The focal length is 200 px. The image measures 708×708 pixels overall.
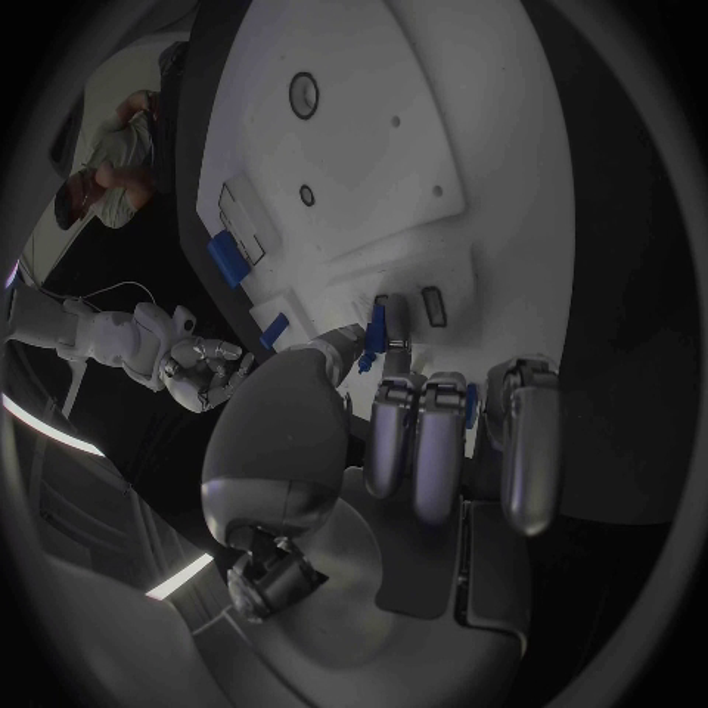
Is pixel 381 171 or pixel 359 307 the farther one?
pixel 359 307

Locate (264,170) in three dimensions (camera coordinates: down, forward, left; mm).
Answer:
(-120, 125, 74)

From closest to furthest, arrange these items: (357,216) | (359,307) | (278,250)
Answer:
1. (357,216)
2. (359,307)
3. (278,250)

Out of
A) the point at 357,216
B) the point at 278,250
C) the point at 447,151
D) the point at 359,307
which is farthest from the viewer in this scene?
the point at 278,250

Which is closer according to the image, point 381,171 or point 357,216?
point 381,171

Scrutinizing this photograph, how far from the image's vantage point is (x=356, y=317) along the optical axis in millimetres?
165

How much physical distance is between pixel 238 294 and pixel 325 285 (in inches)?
10.22

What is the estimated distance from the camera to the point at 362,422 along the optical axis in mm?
369

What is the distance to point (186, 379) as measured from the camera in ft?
0.801

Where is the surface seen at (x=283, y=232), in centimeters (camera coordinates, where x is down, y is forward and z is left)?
(-8.9, 16.0, 6.5)

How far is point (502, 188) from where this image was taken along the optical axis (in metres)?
0.061

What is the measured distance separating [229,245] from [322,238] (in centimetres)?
15.9

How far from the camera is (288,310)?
218 mm

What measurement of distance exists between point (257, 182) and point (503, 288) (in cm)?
19.6

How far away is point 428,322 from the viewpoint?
0.124 m

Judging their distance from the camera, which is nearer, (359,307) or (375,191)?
(375,191)

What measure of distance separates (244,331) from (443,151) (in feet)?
1.714

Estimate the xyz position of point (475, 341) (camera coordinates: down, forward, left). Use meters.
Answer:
(-0.007, 0.109, -0.073)

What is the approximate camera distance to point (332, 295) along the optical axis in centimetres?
16.4

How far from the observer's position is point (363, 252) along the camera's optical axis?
0.130 meters

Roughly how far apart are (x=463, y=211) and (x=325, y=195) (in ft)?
0.262

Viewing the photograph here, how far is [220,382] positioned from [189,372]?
0.056 m

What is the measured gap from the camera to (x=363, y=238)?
11.3 cm
